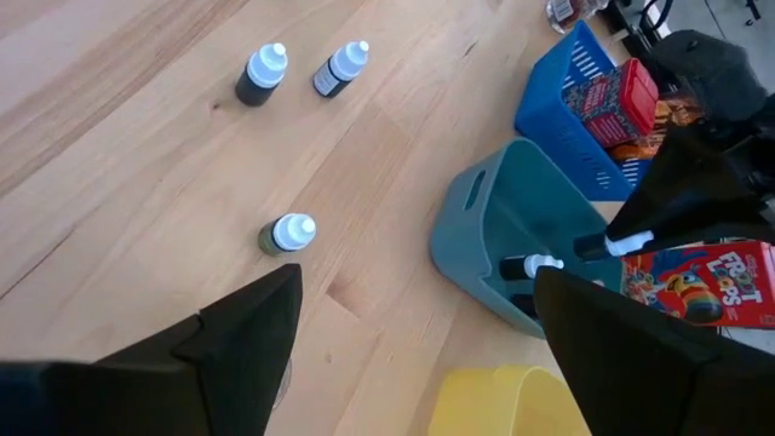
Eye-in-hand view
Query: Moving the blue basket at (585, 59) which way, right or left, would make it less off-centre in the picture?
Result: left
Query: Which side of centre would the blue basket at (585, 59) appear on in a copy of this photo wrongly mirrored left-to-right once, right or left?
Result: left
